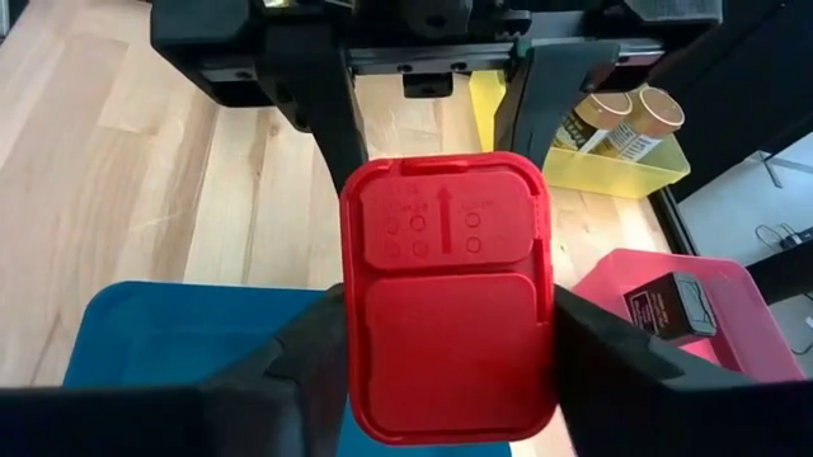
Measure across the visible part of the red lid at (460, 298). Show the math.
Actual size ≈ 4.6 cm
Edges: (346, 304), (552, 295)
Size in pixels = √((552 - 346)² + (304 - 295)²) = 206 px
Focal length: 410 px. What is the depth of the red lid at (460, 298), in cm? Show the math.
Depth = focal length × actual size / size in pixels = 410 × 4.6 / 206 = 9.2 cm
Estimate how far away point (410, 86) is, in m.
0.170
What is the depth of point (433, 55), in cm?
14.6
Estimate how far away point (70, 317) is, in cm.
27.8
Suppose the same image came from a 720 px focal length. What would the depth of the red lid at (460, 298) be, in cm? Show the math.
Depth = focal length × actual size / size in pixels = 720 × 4.6 / 206 = 16.1 cm
